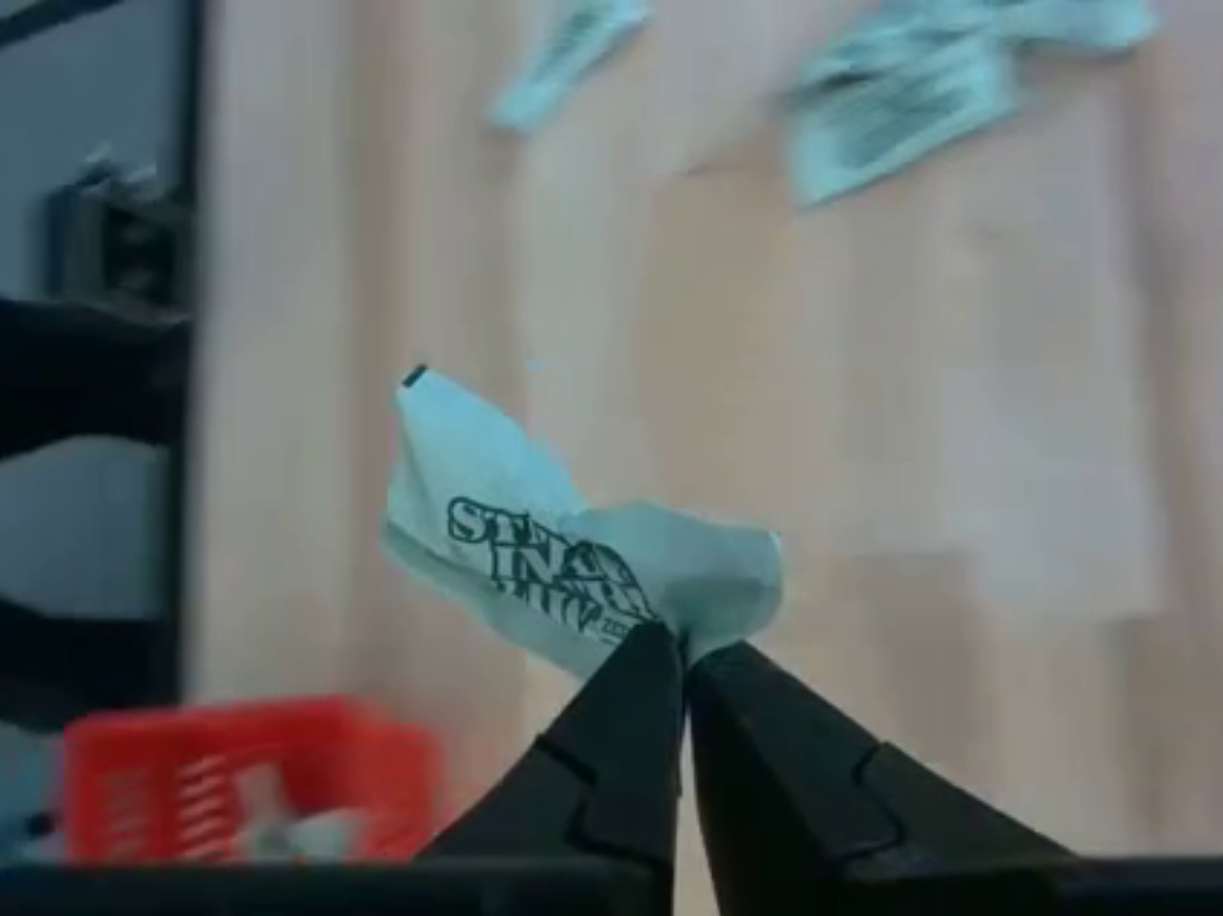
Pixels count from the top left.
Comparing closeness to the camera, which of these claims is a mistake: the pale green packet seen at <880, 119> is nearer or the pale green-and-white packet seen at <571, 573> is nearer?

the pale green packet is nearer

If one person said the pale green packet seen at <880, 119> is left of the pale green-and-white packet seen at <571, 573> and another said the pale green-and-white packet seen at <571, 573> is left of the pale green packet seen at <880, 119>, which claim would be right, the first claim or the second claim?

the second claim

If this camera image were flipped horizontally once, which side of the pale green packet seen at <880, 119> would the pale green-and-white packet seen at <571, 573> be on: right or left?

right

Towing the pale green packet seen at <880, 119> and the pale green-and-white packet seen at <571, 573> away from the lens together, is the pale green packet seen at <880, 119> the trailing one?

no

